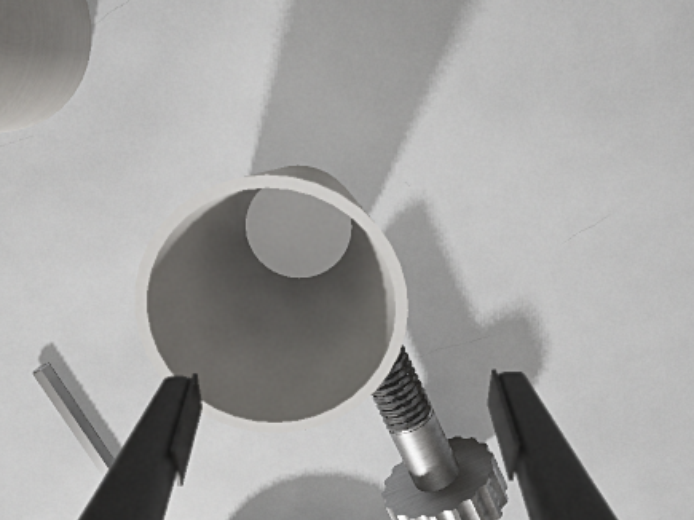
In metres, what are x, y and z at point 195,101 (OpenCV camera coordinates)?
(-0.057, -0.060, 0.243)

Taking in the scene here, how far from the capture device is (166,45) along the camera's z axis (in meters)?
0.24

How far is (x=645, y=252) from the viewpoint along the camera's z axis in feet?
0.85

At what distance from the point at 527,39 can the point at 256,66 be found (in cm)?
10.1

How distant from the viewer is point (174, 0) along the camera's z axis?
233mm

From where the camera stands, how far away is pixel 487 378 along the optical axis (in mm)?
273

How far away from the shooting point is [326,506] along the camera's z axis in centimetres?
29.0

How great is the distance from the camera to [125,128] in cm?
24.5

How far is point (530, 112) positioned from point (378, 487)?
17.2 centimetres

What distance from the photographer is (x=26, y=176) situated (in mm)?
250

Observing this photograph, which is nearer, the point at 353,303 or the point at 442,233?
the point at 353,303

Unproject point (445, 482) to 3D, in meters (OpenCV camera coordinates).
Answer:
(0.038, 0.086, 0.249)

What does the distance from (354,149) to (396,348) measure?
0.352 ft

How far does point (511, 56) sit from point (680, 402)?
0.16 meters

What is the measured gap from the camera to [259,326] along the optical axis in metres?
0.21
